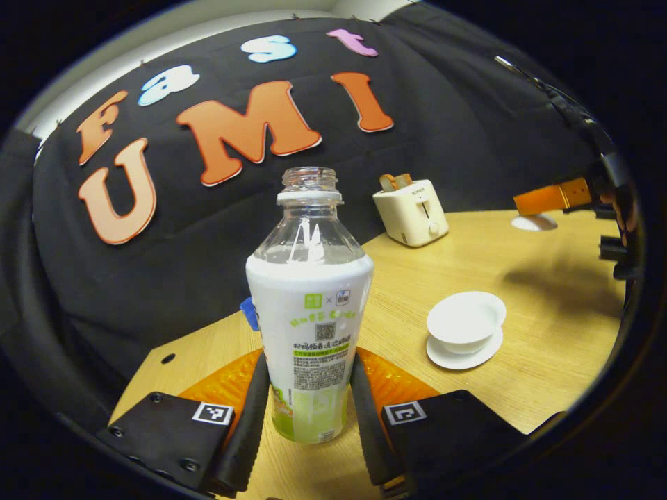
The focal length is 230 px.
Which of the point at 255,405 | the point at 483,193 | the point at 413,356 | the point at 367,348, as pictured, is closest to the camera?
the point at 255,405

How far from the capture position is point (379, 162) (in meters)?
0.593

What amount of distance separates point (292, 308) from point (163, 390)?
1.437 ft

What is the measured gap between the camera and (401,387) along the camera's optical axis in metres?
0.083

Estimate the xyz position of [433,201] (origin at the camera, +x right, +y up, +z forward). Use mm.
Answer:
(217, 119, 435)

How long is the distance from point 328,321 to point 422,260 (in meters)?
0.391

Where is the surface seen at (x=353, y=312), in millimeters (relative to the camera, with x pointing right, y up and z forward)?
(9, -28, 84)

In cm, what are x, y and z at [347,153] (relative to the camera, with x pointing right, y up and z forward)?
(4.7, 30.6, 57.1)

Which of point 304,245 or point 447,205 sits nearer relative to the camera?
point 304,245

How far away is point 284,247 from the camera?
0.265ft

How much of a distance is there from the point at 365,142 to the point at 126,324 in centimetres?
96.6

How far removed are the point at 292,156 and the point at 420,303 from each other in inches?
19.13

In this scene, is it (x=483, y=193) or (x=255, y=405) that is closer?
(x=255, y=405)

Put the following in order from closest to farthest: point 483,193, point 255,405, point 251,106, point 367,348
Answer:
point 255,405
point 367,348
point 251,106
point 483,193

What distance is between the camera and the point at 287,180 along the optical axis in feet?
0.295

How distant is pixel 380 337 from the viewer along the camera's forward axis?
262mm

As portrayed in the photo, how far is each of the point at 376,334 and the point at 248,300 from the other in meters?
0.366

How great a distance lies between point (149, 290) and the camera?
453 millimetres

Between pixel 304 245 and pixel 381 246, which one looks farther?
pixel 381 246

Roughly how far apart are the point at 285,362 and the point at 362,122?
67.3 cm

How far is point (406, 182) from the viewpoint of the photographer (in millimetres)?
489

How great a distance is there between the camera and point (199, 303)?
1.699ft

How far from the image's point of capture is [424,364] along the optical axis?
188 millimetres
